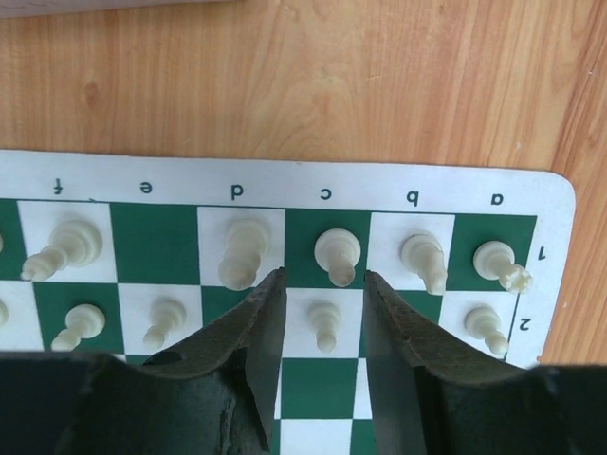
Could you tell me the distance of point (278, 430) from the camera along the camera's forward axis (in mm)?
211

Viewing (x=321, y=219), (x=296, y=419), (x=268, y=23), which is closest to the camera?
(x=268, y=23)

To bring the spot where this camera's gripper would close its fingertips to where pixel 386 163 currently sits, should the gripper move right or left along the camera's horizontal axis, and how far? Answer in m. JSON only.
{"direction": "right", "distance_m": 0.027}

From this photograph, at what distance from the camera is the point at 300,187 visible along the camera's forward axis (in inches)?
6.85

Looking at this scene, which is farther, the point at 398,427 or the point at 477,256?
the point at 477,256

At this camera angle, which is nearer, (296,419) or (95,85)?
(95,85)

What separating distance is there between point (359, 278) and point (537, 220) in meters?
0.08

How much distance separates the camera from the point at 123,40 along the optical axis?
0.16 metres

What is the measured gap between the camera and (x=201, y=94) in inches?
6.48

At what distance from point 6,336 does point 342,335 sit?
15.6cm

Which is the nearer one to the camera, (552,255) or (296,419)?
(552,255)

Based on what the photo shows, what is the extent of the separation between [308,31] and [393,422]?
5.43 inches

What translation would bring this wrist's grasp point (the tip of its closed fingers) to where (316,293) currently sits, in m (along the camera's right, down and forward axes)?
(-0.002, 0.011, 0.039)

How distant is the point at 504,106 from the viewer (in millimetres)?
164

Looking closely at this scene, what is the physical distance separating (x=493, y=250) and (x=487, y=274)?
11 millimetres

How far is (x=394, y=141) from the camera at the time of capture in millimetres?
169

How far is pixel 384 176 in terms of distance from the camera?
0.564ft

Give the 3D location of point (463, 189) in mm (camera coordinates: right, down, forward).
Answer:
(69, -17, 173)

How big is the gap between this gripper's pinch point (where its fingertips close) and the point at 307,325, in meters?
0.05

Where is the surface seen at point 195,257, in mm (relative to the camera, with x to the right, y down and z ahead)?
(-47, 13, 183)

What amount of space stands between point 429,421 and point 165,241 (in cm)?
14.7

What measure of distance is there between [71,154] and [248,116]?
7.3 centimetres

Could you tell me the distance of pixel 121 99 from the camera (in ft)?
0.54

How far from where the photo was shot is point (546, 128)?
166mm

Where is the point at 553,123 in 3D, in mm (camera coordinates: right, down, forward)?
(105, -44, 166)

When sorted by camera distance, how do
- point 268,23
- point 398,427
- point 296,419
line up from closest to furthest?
point 398,427 < point 268,23 < point 296,419

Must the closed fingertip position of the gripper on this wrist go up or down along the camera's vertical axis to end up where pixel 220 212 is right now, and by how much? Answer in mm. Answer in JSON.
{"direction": "up", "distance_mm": 25}
